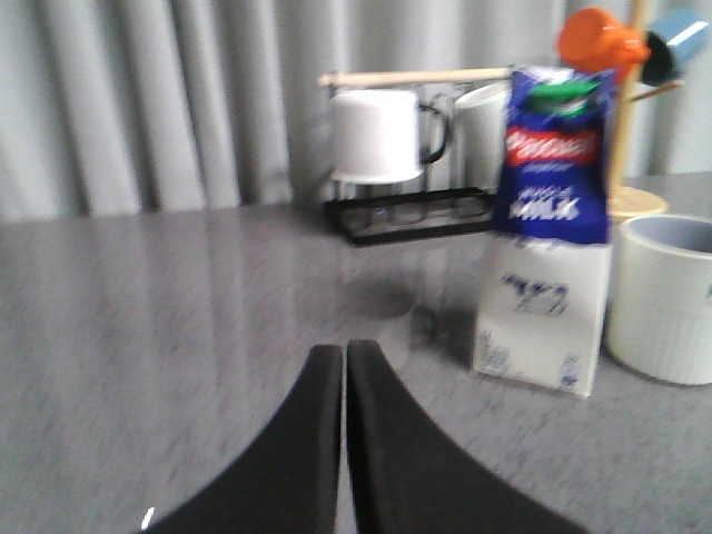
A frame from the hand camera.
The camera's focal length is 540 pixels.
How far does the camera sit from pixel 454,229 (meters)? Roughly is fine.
0.65
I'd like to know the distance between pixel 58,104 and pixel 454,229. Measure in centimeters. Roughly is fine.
51
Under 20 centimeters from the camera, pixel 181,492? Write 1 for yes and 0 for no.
0
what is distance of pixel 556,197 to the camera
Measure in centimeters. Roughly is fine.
32
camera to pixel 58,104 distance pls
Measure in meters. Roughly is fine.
0.67
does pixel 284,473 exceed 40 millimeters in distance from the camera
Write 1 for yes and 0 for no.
1
